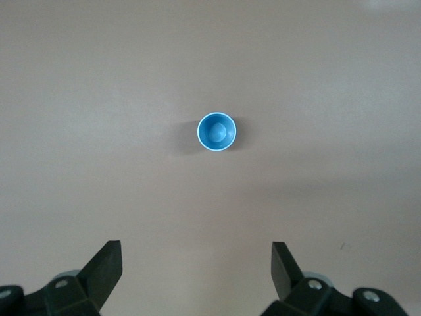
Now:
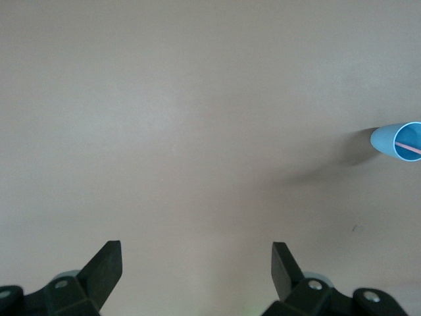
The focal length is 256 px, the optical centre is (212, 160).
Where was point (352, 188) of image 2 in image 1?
[342, 206]
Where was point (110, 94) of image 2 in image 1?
[110, 95]
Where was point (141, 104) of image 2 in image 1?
[140, 107]
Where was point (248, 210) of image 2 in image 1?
[240, 222]
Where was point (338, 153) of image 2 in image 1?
[331, 171]
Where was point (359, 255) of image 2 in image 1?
[345, 272]
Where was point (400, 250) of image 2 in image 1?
[385, 269]
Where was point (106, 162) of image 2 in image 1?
[98, 164]
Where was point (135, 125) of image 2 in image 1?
[133, 128]
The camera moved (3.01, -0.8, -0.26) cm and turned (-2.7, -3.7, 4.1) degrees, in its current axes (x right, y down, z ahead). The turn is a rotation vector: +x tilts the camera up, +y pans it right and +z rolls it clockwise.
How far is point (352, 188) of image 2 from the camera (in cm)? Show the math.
In image 1: (342, 206)
Lens distortion: small
Without the rotation = (342, 206) rotated by (2.7, 3.7, -4.1) degrees = (365, 185)
Parallax in x = 365 − 352 = 13 px
Pixels from centre = 365 − 212 = 153 px
Depth = (focal length × move right − pixels from centre × move ahead) ÷ parallax = (256 × 3.01 − 153 × (-0.26)) ÷ 13 = (770.56 − (-39.78)) ÷ 13 = 810.34 ÷ 13 = 62.3 cm
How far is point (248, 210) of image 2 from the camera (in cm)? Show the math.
In image 1: (240, 222)
Lens distortion: small
Without the rotation = (240, 222) rotated by (2.7, 3.7, -4.1) degrees = (260, 207)
Parallax in x = 260 − 248 = 12 px
Pixels from centre = 260 − 212 = 48 px
Depth = (focal length × move right − pixels from centre × move ahead) ÷ parallax = (256 × 3.01 − 48 × (-0.26)) ÷ 12 = (770.56 − (-12.48)) ÷ 12 = 783.04 ÷ 12 = 65.3 cm
